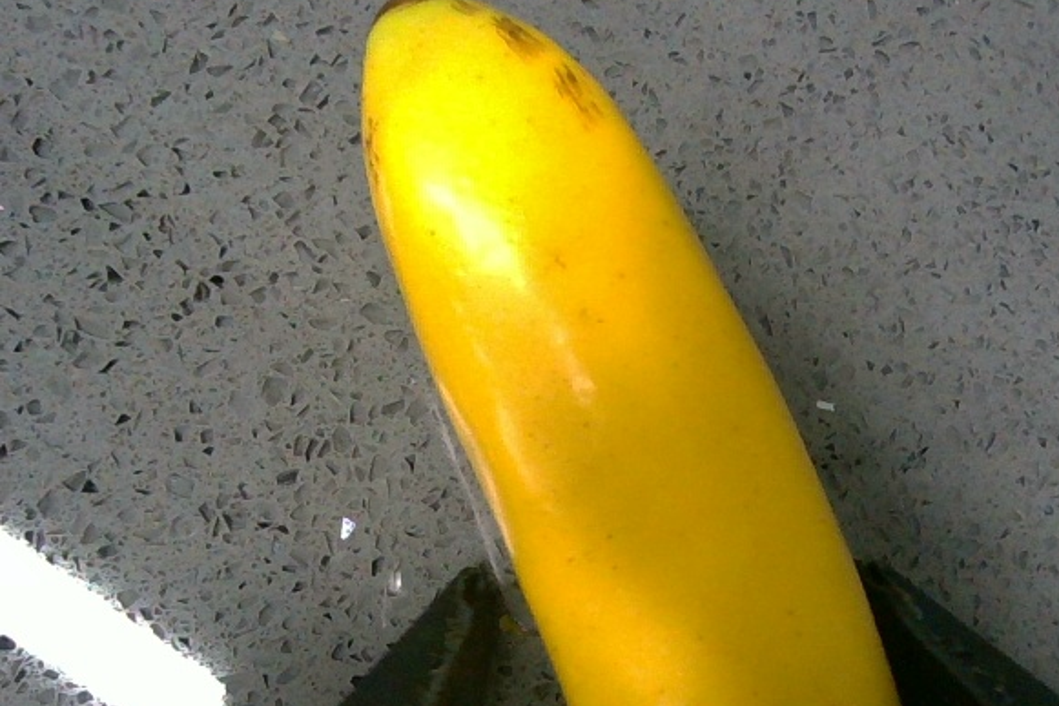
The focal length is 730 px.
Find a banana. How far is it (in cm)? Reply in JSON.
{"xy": [626, 429], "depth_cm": 7.5}
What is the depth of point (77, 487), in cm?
10.2
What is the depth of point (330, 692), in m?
0.102
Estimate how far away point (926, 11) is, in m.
0.145
